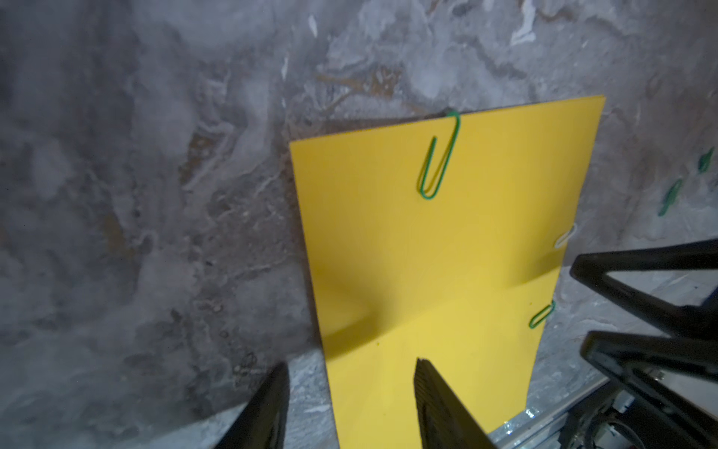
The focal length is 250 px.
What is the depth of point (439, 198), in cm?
9.5
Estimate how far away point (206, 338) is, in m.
0.077
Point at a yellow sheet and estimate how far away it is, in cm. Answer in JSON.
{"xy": [435, 276], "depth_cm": 10.8}
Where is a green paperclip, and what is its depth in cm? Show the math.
Position in the image: (549, 307)
Endpoints: (528, 326), (555, 304)
Apparent size = sqrt((555 - 528)**2 + (326 - 304)**2) = 35 px
Actual size ~ 2.3 cm
Distance from the camera = focal length * actual size / apparent size = 250 * 2.3 / 35 = 16.4 cm
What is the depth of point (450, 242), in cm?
10.5
